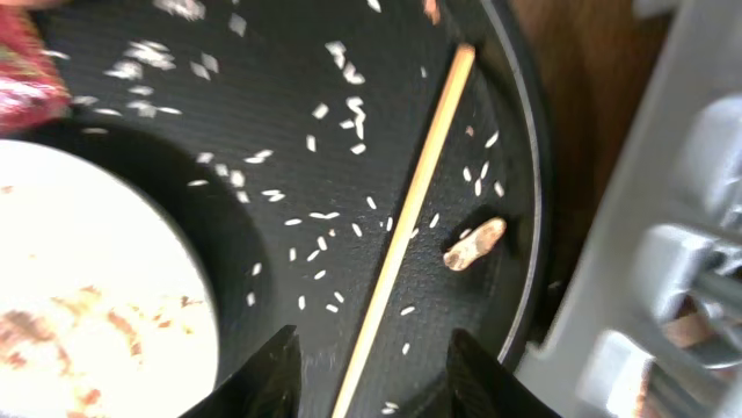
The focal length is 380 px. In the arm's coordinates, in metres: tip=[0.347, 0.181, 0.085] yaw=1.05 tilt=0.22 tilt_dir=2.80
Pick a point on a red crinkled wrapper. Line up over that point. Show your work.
Red crinkled wrapper: at (35, 98)
Spot straight below the gripper: (376, 237)
Error right in the picture: about -0.161 m
Error up in the picture: about 0.067 m
Picture right, in the arm's axes = (cos(yaw), sin(yaw)) = (cos(1.05), sin(1.05)) = (0.498, 0.867)
Picture up, in the arm's axes = (-sin(yaw), cos(yaw)) = (-0.867, 0.498)
Move = error right * picture right + error up * picture up = -0.161 * (0.498, 0.867) + 0.067 * (-0.867, 0.498) = (-0.138, -0.106) m
New position = tip + move = (0.347, 0.181) + (-0.138, -0.106) = (0.209, 0.075) m
Distance to move = sqrt((-0.138)^2 + (-0.106)^2) = 0.174 m
Lined up before the move (within 0.02 m)? 0.174 >= 0.02, so no
